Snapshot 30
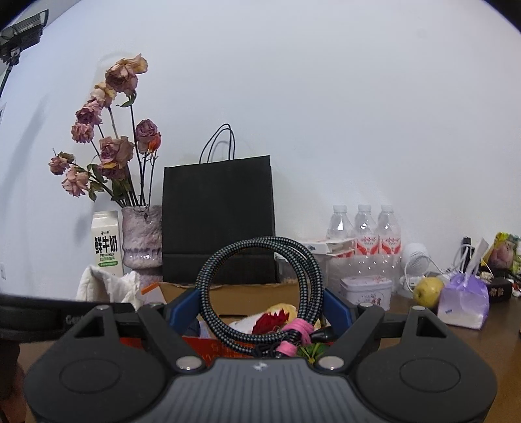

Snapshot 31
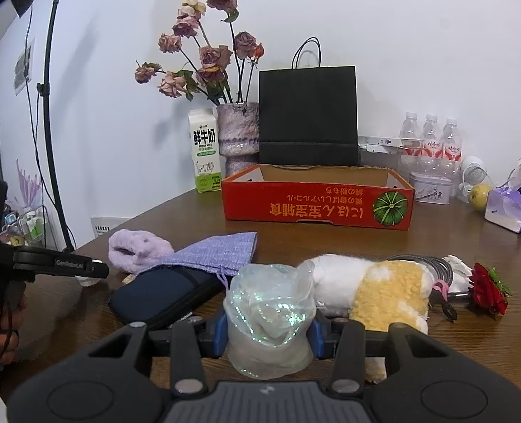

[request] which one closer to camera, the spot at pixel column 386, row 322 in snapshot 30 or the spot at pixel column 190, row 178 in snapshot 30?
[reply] The spot at pixel column 386, row 322 in snapshot 30.
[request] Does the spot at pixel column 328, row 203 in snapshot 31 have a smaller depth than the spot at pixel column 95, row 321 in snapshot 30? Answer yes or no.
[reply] No.
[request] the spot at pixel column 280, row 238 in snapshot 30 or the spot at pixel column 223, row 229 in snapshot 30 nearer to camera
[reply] The spot at pixel column 280, row 238 in snapshot 30.
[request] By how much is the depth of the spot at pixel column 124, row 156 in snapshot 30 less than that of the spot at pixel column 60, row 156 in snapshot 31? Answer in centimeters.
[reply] 72 centimeters.
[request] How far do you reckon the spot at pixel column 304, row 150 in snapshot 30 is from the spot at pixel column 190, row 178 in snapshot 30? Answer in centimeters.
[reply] ~29 centimeters.
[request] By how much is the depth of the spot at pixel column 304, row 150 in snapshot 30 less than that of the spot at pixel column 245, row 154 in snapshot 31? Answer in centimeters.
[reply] 14 centimeters.
